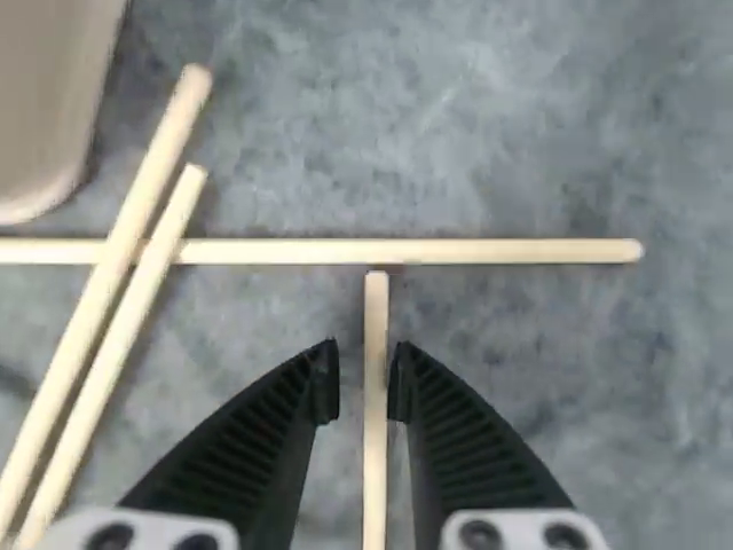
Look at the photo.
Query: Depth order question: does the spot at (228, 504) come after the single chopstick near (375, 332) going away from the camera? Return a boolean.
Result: False
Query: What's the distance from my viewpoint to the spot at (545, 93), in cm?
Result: 12.0cm.
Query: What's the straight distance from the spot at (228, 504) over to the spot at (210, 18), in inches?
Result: 3.8in.
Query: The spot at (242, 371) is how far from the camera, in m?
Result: 0.126m.
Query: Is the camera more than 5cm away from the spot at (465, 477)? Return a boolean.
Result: True
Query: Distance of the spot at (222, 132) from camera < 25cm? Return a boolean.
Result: True
